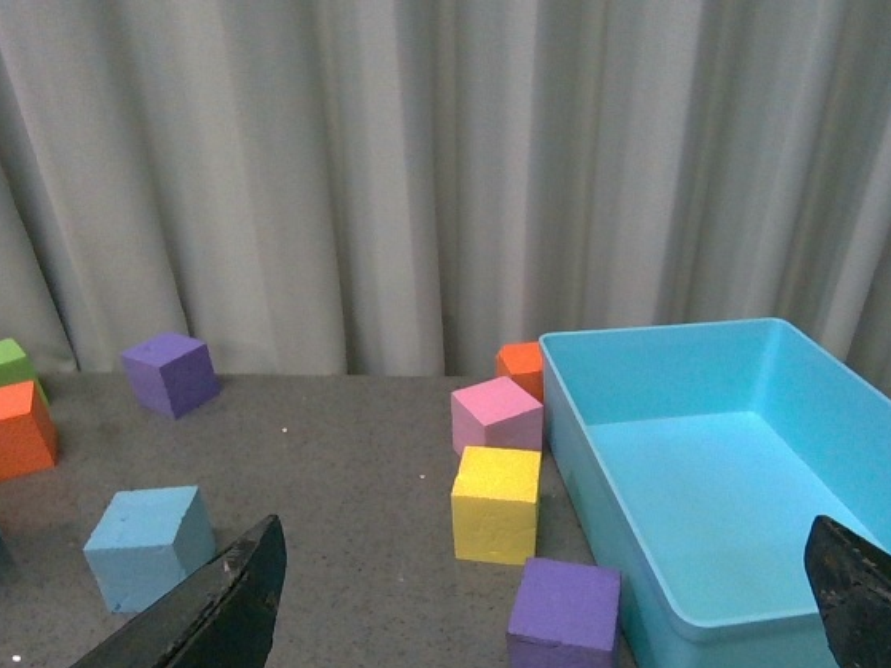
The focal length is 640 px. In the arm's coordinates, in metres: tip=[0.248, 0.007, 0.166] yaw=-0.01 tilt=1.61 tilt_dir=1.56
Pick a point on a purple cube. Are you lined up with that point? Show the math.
Purple cube: pixel (563, 625)
Spot straight below the gripper: below the image
Gap right in the image ≈ 0.031 m
Gap up in the image ≈ 0.166 m
Image right, in the arm's axes = (cos(yaw), sin(yaw)) = (cos(-0.01), sin(-0.01)) = (1.000, -0.010)
Image up, in the arm's axes = (-sin(yaw), cos(yaw)) = (0.010, 1.000)
Move = gap right × image right + gap up × image up = 0.031 × (1.000, -0.010) + 0.166 × (0.010, 1.000) = (0.033, 0.166) m
New position = tip + move = (0.248, 0.007) + (0.033, 0.166) = (0.281, 0.173) m
Distance to move = √(0.033² + 0.166²) = 0.169 m
Lined up (within 0.02 m)? 0.169 ≥ 0.02, so no
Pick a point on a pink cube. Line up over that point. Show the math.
Pink cube: pixel (496, 413)
Spot straight below the gripper: below the image
Gap right in the image ≈ -0.001 m
Gap up in the image ≈ 0.377 m
Image right, in the arm's axes = (cos(yaw), sin(yaw)) = (cos(-0.01), sin(-0.01)) = (1.000, -0.010)
Image up, in the arm's axes = (-sin(yaw), cos(yaw)) = (0.010, 1.000)
Move = gap right × image right + gap up × image up = -0.001 × (1.000, -0.010) + 0.377 × (0.010, 1.000) = (0.003, 0.377) m
New position = tip + move = (0.248, 0.007) + (0.003, 0.377) = (0.251, 0.384) m
Distance to move = √(0.003² + 0.377²) = 0.377 m
Lined up before the move (within 0.02 m)? 0.377 ≥ 0.02, so no
